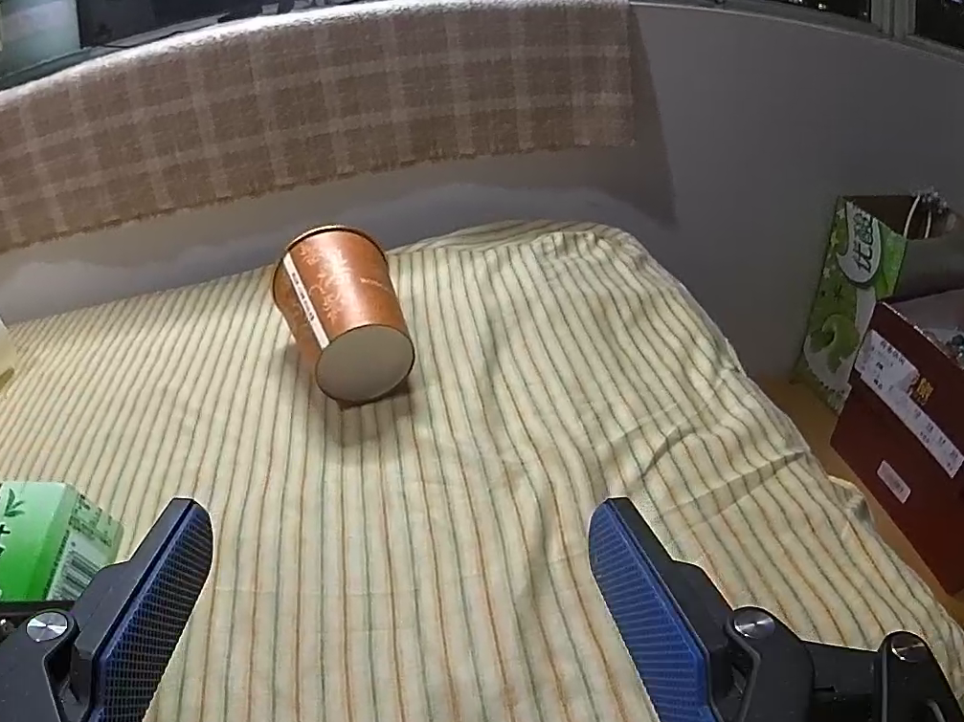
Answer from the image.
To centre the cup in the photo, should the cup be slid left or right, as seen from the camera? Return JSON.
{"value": "right"}
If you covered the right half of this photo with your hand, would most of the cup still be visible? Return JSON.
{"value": "yes"}
